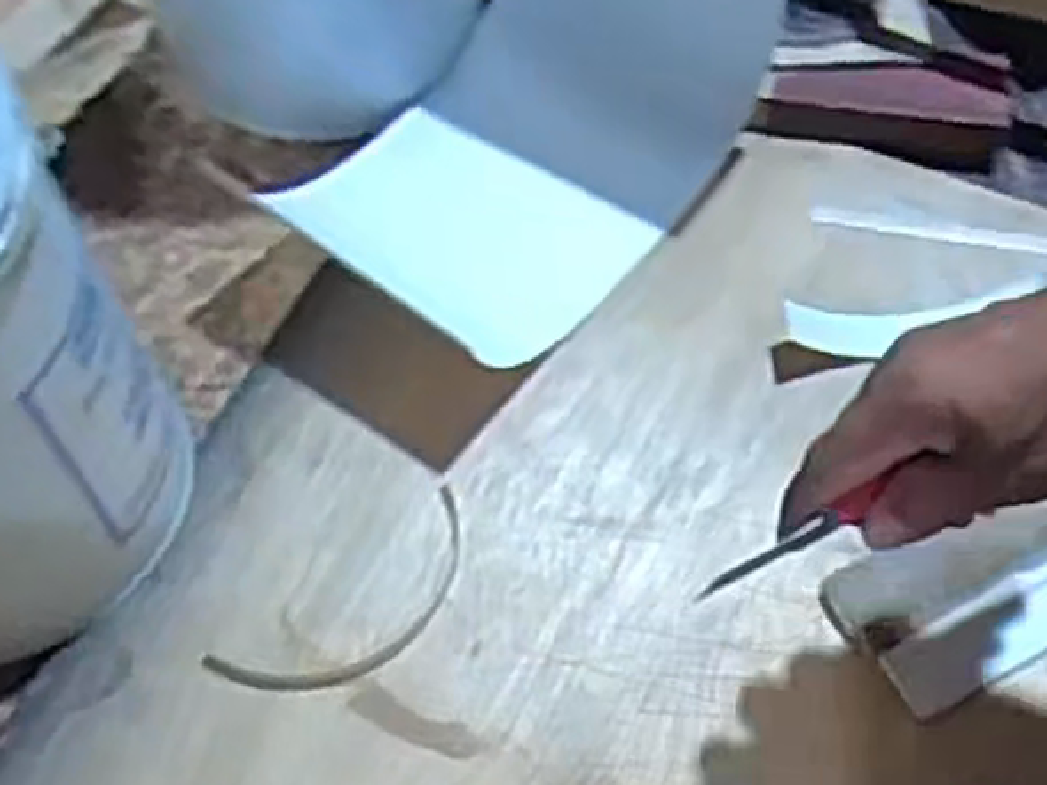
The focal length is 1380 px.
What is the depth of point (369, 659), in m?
0.59
